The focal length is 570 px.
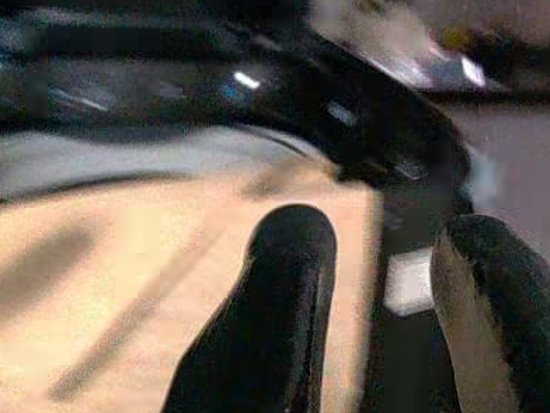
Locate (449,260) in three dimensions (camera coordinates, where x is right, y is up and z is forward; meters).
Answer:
(0.029, -0.009, 0.093)

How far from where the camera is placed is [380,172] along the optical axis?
0.403 meters

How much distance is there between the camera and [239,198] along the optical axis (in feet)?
1.262

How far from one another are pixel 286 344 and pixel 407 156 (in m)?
0.355

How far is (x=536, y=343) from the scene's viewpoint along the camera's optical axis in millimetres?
63

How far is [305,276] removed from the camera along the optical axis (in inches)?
3.06

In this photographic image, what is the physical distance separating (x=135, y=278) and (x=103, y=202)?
0.050m

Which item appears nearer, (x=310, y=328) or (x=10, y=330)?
(x=310, y=328)

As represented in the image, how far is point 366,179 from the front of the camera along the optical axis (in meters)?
0.402

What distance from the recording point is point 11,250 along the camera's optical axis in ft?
1.095

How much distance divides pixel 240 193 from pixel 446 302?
29.6cm

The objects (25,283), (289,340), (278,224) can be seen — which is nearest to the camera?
(289,340)

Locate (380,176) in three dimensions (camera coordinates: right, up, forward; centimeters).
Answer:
(7.7, 2.2, 40.4)

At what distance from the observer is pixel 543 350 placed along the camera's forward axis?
62mm

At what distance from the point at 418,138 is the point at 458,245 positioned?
1.075 ft

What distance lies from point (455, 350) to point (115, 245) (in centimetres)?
29.0

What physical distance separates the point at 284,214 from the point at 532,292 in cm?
4.1

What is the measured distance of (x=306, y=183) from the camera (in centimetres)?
39.7

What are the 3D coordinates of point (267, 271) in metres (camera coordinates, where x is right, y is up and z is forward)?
(-0.001, -0.009, 0.078)

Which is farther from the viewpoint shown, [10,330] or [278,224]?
[10,330]

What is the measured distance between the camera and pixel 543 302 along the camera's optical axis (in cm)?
6.9

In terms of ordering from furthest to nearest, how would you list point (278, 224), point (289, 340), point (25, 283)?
point (25, 283) > point (278, 224) > point (289, 340)
